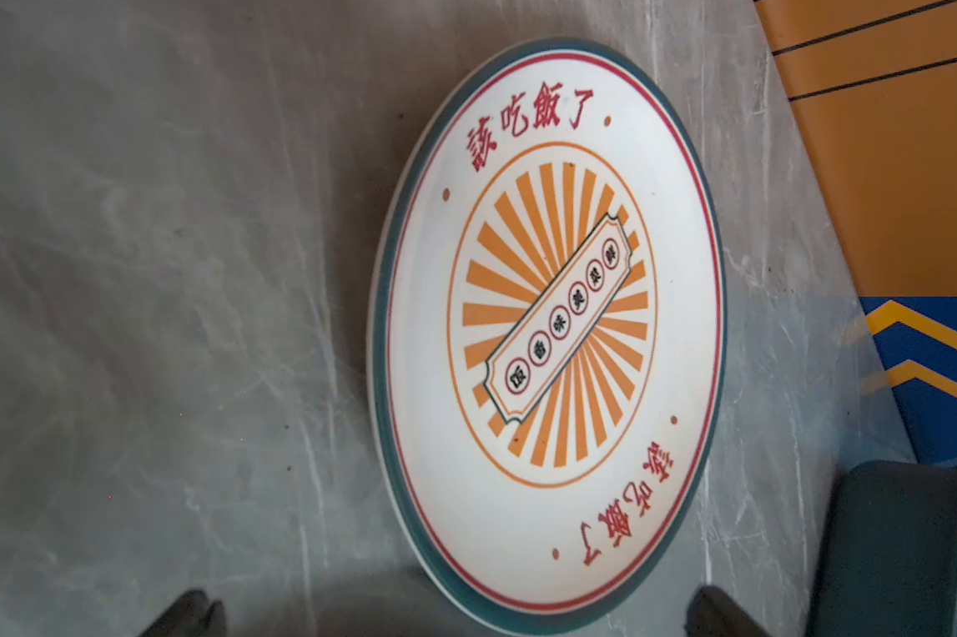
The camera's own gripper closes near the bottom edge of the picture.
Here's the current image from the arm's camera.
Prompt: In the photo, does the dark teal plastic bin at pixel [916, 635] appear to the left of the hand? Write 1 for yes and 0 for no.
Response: 0

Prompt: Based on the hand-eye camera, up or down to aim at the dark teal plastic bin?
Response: down

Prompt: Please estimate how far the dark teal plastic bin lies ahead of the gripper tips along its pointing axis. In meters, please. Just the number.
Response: 0.139

